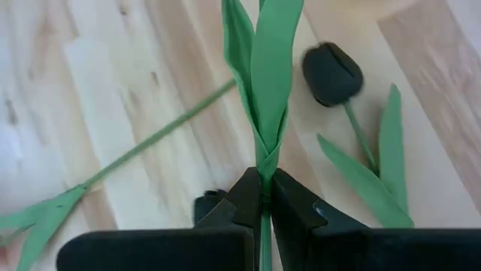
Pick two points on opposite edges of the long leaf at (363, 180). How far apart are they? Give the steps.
Real span ≈ 1.6 cm
Endpoints: (354, 188), (372, 174)
Span in the image = sqrt((372 - 354)^2 + (188 - 174)^2) = 23 px
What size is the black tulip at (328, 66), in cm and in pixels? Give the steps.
Real span ≈ 4.1 cm
Endpoints: (318, 46), (346, 101)
Span in the image = sqrt((346 - 318)^2 + (101 - 46)^2) = 62 px
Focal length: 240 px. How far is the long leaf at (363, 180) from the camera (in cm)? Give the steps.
Depth = focal length * real span / span in the image = 240 * 1.6 / 23 = 16.7 cm
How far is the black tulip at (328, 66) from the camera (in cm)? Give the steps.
Depth = focal length * real span / span in the image = 240 * 4.1 / 62 = 15.9 cm
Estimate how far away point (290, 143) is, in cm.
18.7
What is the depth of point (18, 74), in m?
0.254
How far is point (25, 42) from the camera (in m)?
0.255
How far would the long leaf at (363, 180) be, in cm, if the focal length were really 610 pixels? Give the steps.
Depth = focal length * real span / span in the image = 610 * 1.6 / 23 = 42.4 cm
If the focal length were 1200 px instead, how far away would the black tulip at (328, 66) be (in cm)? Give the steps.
Depth = focal length * real span / span in the image = 1200 * 4.1 / 62 = 79.4 cm
